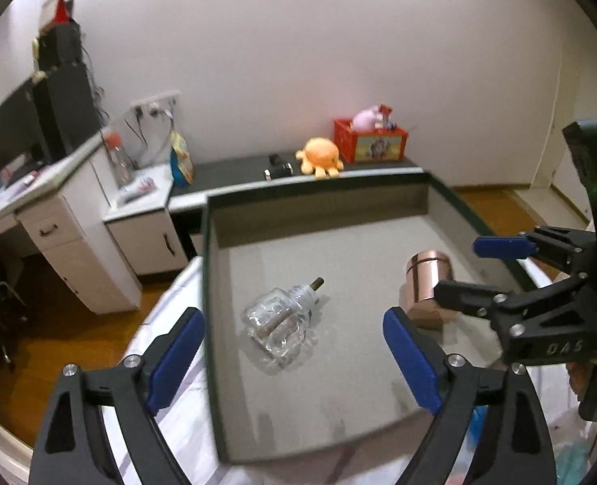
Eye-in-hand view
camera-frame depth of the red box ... 102.2cm.
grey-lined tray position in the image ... (378, 427)
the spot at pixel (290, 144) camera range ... 116.6cm.
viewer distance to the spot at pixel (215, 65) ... 81.3cm.
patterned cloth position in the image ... (185, 435)
